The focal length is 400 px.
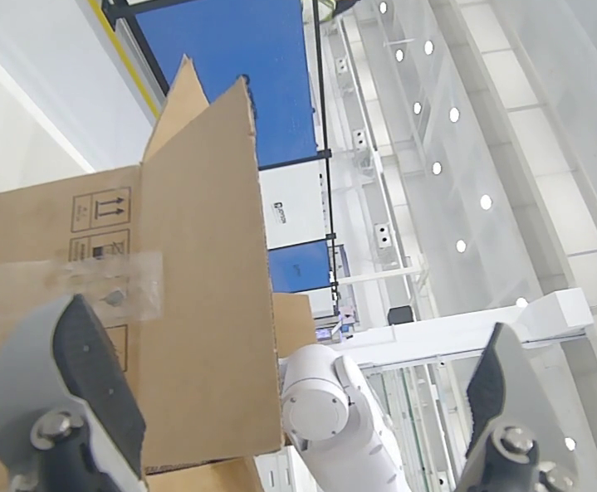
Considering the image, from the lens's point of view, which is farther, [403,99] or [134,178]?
[403,99]

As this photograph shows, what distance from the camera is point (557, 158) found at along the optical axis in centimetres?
502.1

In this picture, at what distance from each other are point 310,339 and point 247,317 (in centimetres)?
39.0

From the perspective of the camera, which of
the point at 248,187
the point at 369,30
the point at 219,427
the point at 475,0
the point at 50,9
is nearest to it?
the point at 219,427

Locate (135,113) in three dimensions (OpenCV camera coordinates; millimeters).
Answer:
(-940, -765, 2382)

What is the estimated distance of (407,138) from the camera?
731.4cm

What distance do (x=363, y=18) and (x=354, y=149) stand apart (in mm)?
2830

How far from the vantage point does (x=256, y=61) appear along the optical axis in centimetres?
262.1

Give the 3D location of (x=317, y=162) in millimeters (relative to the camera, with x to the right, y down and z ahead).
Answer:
(160, -684, 3423)

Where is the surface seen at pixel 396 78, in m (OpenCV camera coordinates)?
(1.777, -3.029, 7.714)

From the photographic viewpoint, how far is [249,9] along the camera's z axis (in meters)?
2.37

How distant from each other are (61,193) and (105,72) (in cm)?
207.4

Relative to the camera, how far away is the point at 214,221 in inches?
10.56

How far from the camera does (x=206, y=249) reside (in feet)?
0.86

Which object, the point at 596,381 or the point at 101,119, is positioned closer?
the point at 101,119

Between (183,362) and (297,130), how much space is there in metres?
3.04

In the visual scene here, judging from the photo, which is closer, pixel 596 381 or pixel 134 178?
pixel 134 178

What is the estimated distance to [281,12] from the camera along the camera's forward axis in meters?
2.41

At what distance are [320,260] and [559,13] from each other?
13.619ft

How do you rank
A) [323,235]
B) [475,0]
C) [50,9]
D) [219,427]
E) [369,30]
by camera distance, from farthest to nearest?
[369,30]
[475,0]
[323,235]
[50,9]
[219,427]

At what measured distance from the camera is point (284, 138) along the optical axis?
3.16 metres

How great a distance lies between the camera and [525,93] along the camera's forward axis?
545.5 centimetres

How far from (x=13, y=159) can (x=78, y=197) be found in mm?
140
